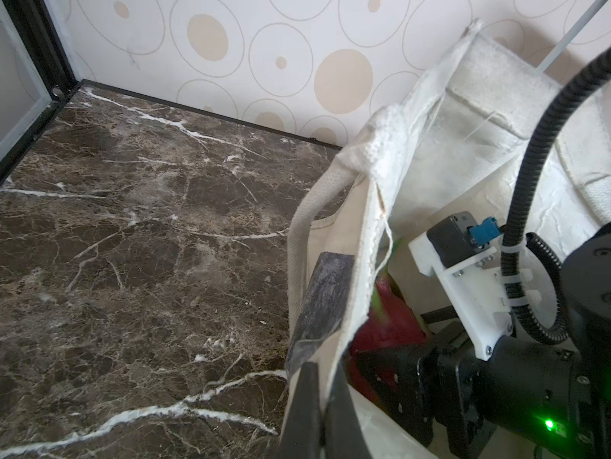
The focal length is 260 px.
From where the picture was taken, point (85, 251) is about 285mm away.
The distance of point (325, 181) from point (50, 52) is about 499mm.
Depth-wise, of point (138, 145) and point (466, 138), the nearer is point (466, 138).
The picture puts point (50, 52) at a depth of 381mm.
From the viewpoint of this photo, point (234, 91) is 458mm away.
